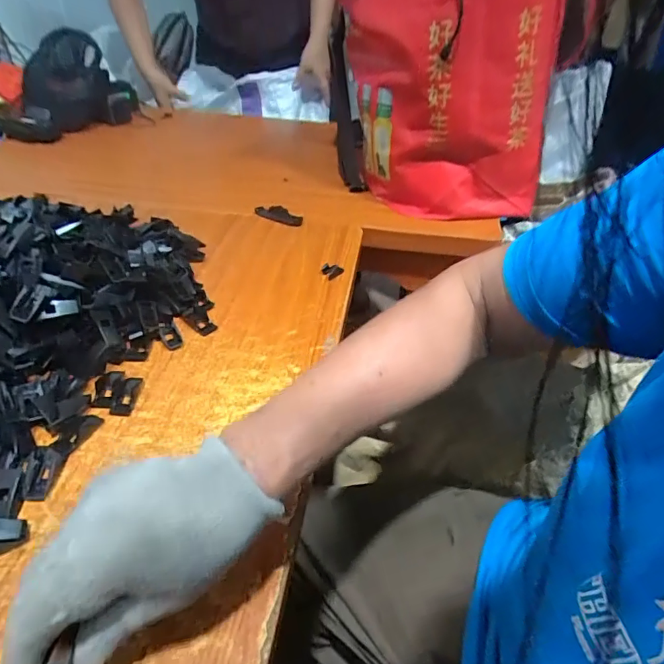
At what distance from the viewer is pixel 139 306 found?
0.469m

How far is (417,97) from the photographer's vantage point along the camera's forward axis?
2.126 feet

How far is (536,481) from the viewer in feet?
1.711

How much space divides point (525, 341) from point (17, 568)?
38.4 cm

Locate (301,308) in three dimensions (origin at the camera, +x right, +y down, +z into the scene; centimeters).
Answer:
(-3.4, -2.7, 53.0)

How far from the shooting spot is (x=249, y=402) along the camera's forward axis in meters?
0.420

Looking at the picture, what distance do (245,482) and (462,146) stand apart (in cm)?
58.9

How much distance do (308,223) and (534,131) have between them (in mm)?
346

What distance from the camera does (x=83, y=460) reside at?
0.367m

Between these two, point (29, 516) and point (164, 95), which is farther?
point (164, 95)

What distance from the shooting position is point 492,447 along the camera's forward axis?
51.9cm

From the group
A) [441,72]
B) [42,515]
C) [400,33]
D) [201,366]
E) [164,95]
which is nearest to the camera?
[42,515]

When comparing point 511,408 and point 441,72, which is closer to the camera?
point 511,408

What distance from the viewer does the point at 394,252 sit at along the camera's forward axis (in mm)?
710

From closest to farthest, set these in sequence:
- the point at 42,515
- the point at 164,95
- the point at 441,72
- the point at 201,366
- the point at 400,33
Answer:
the point at 42,515, the point at 201,366, the point at 441,72, the point at 400,33, the point at 164,95

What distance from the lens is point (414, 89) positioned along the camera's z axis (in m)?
0.647

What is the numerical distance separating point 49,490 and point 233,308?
0.248 m

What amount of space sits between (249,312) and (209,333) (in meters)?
0.051

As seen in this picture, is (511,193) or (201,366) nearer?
(201,366)

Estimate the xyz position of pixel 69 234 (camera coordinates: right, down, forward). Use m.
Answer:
(-0.276, -0.102, 0.497)

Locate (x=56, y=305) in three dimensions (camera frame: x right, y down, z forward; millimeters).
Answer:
(-240, -23, 413)

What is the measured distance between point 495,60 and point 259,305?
0.443m

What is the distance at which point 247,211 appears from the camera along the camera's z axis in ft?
2.340
